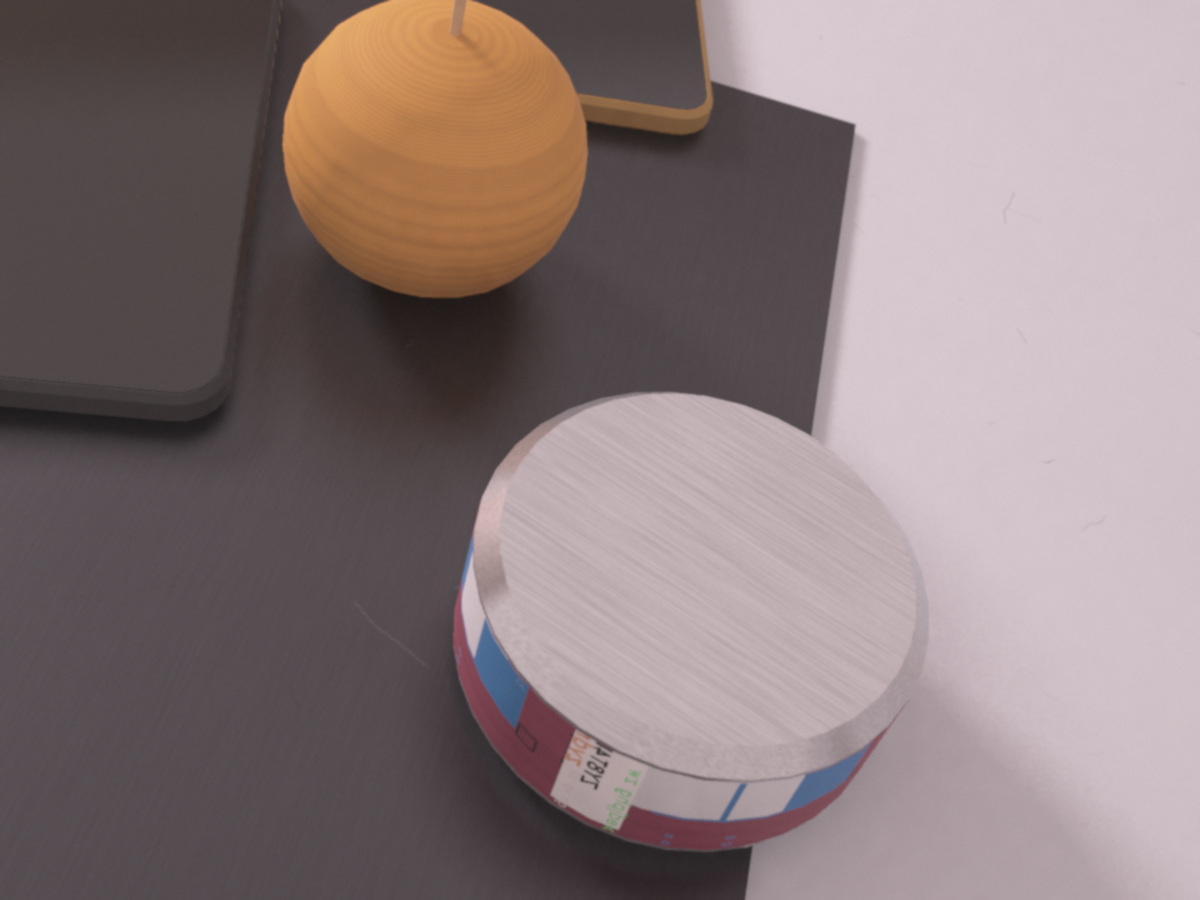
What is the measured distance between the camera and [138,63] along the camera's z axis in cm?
36.5

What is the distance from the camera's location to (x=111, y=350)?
1.002 feet

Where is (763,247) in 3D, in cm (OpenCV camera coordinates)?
(4.2, -5.2, 38.2)

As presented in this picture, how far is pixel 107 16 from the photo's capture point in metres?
0.374

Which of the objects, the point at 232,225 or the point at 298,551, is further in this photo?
the point at 232,225

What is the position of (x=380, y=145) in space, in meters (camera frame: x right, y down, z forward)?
(-0.044, -0.061, 0.300)

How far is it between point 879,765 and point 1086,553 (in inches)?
3.25

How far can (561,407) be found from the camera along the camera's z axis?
1.090 ft

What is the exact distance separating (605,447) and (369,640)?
0.190ft

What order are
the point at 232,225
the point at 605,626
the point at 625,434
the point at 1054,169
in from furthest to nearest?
1. the point at 1054,169
2. the point at 232,225
3. the point at 625,434
4. the point at 605,626

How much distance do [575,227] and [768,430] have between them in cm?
10.3

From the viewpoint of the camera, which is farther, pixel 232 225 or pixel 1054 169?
pixel 1054 169

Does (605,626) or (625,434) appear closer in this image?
(605,626)

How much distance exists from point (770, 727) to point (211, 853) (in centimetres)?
9.6

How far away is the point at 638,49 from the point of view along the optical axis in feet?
1.352

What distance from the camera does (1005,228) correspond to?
1.353 feet

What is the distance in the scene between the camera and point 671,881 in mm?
265

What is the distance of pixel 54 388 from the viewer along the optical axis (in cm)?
29.7

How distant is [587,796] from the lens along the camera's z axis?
25.8cm

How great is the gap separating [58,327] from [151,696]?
0.279 feet

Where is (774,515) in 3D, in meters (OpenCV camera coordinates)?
(0.032, 0.012, 0.278)

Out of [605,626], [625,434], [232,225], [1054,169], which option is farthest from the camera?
[1054,169]

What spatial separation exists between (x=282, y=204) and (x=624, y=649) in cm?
15.9
